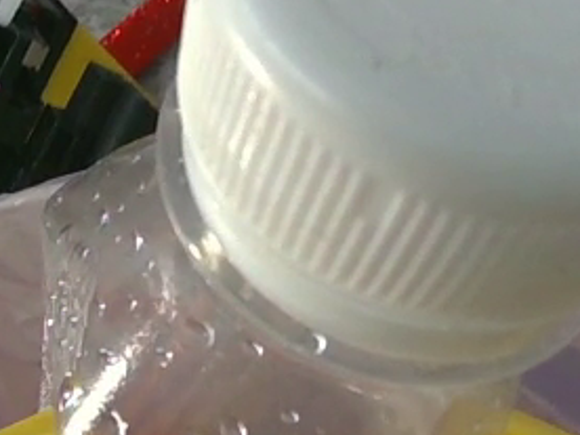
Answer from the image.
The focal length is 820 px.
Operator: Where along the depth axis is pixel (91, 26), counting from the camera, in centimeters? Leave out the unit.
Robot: 69.9
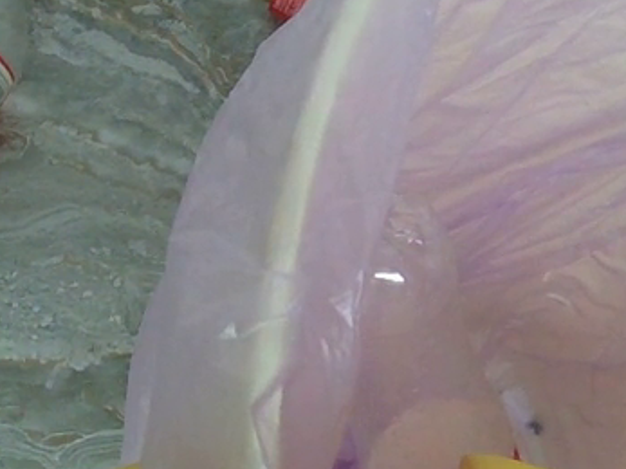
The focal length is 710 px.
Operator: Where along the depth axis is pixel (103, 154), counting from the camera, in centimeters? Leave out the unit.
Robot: 37.2
